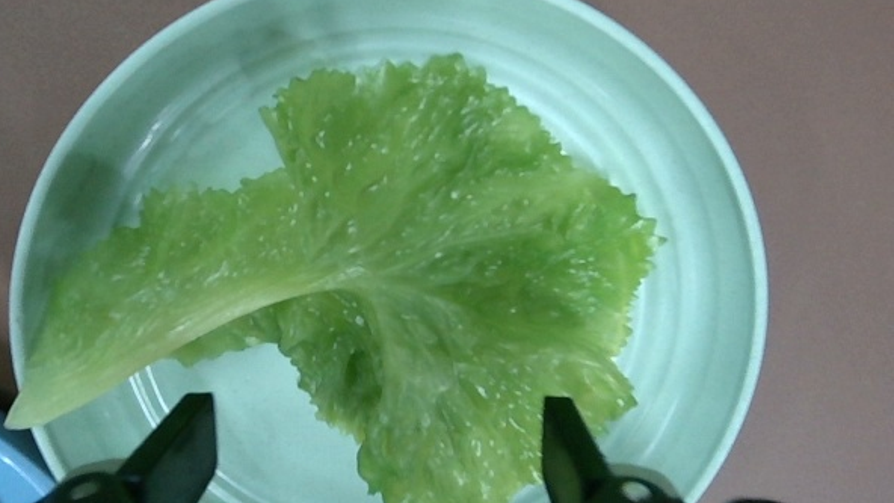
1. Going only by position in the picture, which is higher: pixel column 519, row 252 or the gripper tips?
pixel column 519, row 252
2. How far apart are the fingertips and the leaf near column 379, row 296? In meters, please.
0.040 metres
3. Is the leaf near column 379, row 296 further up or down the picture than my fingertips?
up
